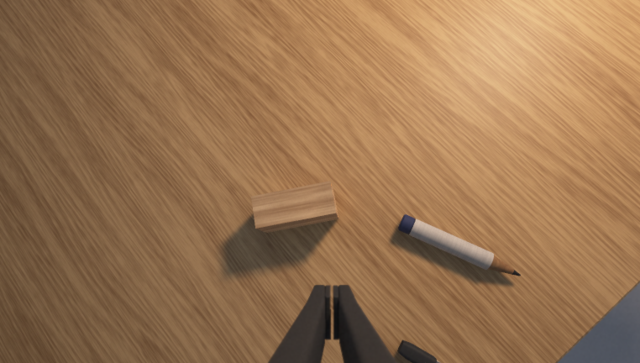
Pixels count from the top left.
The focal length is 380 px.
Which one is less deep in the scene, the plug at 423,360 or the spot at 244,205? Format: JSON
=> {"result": "plug at 423,360"}
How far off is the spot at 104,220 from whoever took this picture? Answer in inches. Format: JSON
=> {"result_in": 12.3}
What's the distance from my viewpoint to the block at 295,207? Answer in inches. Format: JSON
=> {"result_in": 10.4}
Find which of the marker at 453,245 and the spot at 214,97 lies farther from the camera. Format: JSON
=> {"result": "spot at 214,97"}
